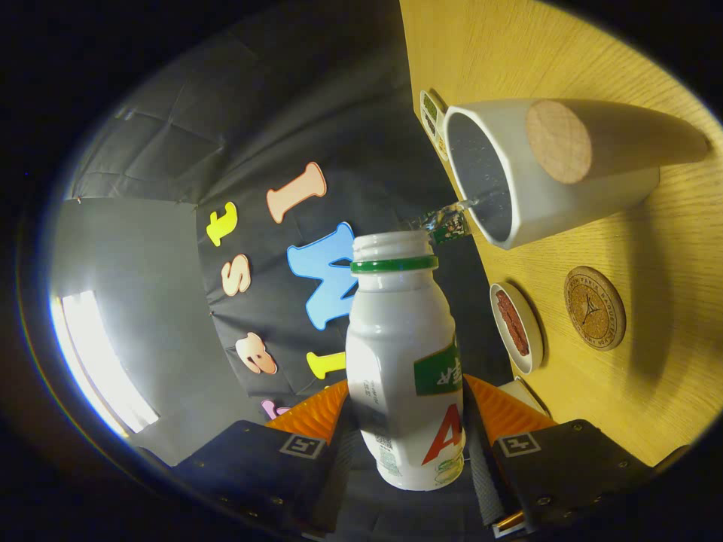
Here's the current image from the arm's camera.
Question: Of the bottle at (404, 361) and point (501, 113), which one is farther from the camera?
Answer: Comparing the bottle at (404, 361) and point (501, 113), the more distant object is the bottle at (404, 361).

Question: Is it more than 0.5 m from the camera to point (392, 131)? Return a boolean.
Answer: True

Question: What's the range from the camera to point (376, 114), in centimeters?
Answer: From the viewpoint of this photo, point (376, 114) is 74.1 cm away.

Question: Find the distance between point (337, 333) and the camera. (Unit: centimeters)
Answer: Measured from the camera, point (337, 333) is 89.8 cm away.

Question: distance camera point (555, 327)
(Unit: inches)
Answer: The camera sees point (555, 327) at a depth of 8.7 in.

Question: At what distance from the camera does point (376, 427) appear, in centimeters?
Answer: The z-distance from the camera to point (376, 427) is 9.7 cm.

